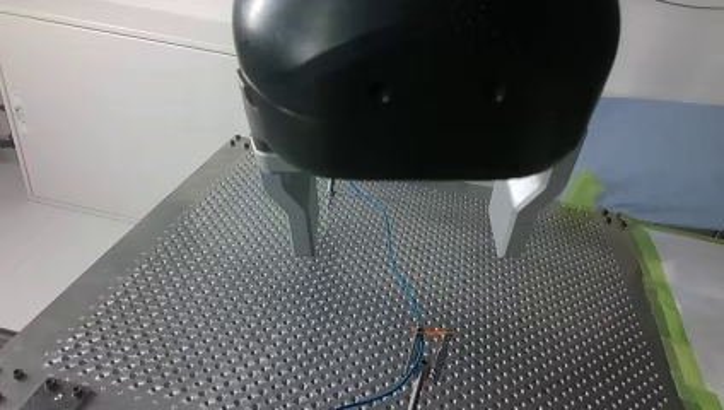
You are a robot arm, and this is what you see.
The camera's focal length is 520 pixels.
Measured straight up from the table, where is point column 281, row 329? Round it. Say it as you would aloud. zero centimetres
